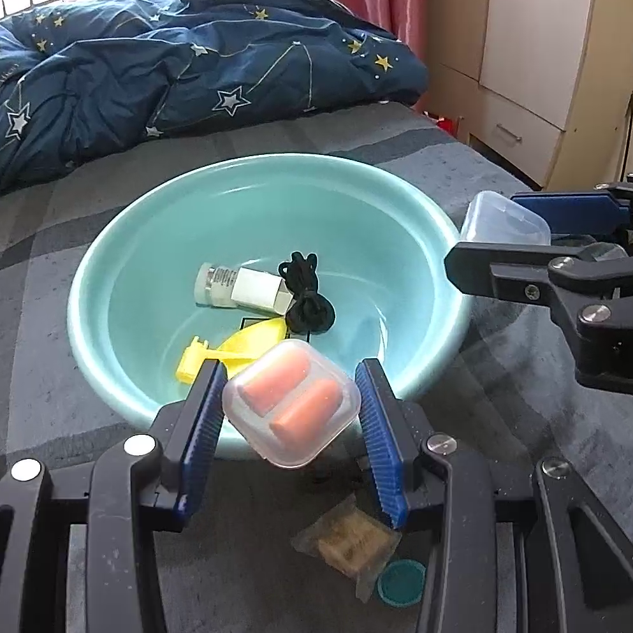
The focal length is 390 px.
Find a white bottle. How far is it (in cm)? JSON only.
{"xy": [241, 286], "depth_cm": 32.3}
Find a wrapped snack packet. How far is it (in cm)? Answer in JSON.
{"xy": [349, 540], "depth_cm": 18.5}
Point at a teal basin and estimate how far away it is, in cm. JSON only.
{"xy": [104, 339], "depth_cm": 23.0}
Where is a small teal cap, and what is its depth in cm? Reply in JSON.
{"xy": [400, 584], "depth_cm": 16.8}
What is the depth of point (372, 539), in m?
0.183
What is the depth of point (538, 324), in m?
0.293
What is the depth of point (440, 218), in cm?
26.5
